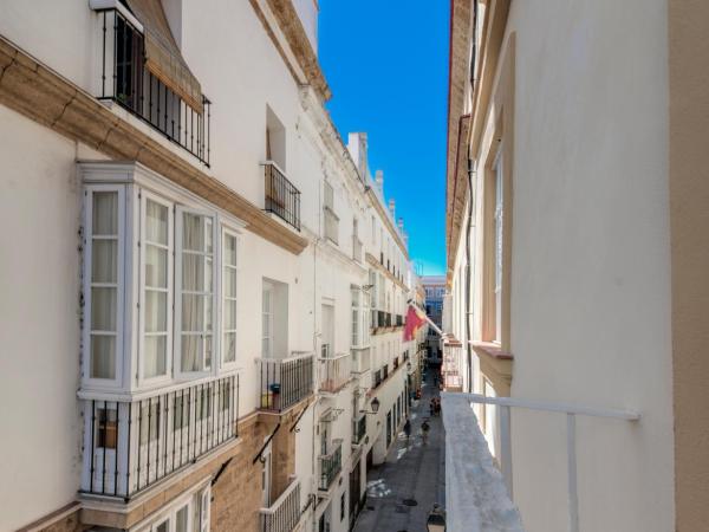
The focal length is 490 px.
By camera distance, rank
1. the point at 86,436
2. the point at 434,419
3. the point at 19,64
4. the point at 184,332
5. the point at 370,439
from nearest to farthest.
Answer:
the point at 19,64
the point at 86,436
the point at 184,332
the point at 370,439
the point at 434,419

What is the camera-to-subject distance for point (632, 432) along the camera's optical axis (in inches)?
55.2

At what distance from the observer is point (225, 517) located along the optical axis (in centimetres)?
611

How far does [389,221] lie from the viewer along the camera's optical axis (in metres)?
23.7

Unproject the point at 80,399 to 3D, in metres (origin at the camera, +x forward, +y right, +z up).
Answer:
(3.82, -2.15, -1.04)

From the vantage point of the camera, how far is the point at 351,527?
47.6 ft

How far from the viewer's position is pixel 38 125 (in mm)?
3420

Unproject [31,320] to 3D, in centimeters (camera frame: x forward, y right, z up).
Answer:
(338, -225, -38)

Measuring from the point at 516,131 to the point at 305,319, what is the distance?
280 inches

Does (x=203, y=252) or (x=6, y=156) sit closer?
(x=6, y=156)

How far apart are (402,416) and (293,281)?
2190 centimetres

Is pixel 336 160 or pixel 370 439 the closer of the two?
pixel 336 160

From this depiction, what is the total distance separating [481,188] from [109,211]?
381 cm

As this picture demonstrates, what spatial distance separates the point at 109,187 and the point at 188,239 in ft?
3.56

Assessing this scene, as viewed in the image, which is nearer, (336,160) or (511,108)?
(511,108)

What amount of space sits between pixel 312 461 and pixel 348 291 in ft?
17.4

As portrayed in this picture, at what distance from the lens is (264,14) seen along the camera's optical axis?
755cm

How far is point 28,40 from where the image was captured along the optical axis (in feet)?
10.9

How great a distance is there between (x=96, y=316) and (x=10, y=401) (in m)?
0.87

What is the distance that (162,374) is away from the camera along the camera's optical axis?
4.35 meters

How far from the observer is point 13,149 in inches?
128

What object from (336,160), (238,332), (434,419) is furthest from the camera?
(434,419)

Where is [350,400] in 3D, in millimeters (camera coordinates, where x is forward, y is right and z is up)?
(14234, -121, -3926)
